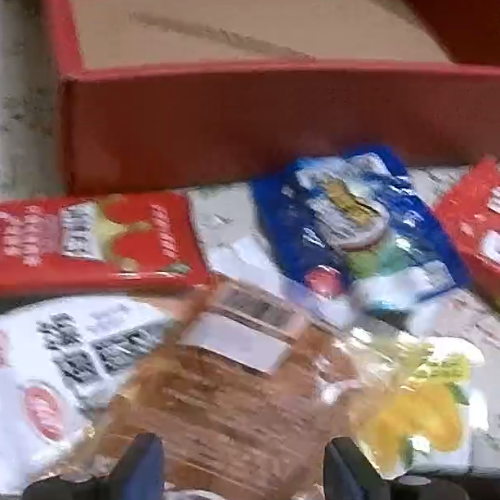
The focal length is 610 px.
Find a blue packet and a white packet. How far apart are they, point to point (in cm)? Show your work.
Blue packet: pixel (350, 225), depth ≈ 24.8 cm
White packet: pixel (32, 373), depth ≈ 19.8 cm
Offset in the image plane ≈ 12.9 cm
Depth offset = 24.8 - 19.8 = 5.0 cm
Straight-line distance = √(offset in the image plane² + depth offset²) = √(12.9² + 5.0²) = 13.8 cm
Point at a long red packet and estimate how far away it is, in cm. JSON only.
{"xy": [23, 247], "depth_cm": 22.1}
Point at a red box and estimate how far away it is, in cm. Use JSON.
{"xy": [227, 37], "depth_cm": 34.1}
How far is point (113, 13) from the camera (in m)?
0.33
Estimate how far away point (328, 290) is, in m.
0.24
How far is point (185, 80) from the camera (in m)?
0.22
